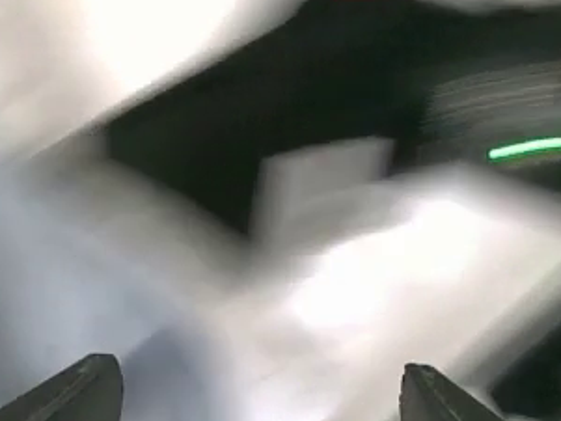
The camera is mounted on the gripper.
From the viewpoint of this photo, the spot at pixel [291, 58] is 0.197 m away.
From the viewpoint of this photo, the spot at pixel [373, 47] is 0.194 m away.
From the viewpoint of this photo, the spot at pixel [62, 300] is 0.411 m away.
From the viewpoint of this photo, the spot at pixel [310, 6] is 0.191 m away.
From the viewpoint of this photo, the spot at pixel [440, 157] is 0.213 m away.
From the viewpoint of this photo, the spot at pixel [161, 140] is 0.217 m away.
